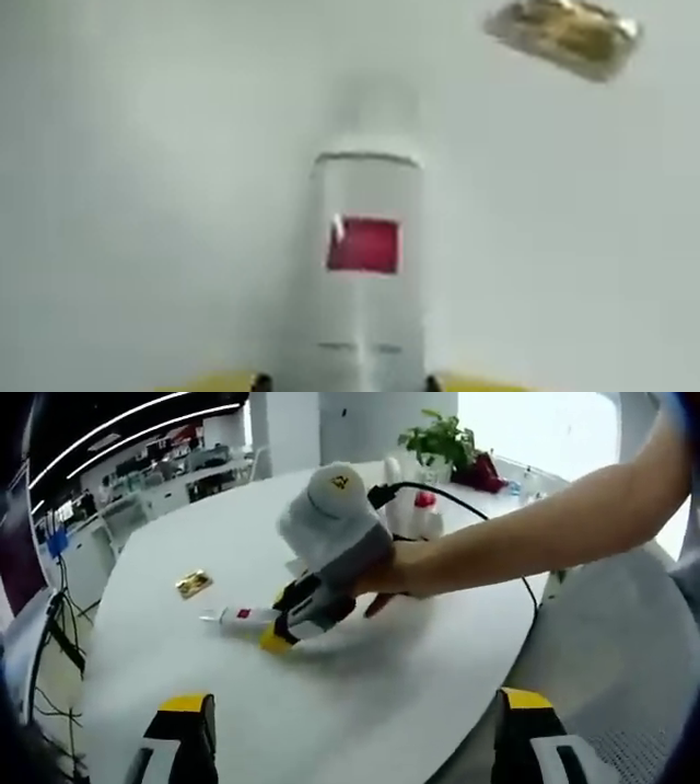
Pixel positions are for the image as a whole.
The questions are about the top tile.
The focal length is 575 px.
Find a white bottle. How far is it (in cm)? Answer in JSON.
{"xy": [362, 291], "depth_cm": 12.4}
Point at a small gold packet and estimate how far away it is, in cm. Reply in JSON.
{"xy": [563, 31], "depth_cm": 25.5}
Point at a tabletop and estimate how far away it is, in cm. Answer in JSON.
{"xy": [34, 182], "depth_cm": 17.8}
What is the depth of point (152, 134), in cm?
20.0
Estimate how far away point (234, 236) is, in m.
0.163
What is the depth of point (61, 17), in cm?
27.9
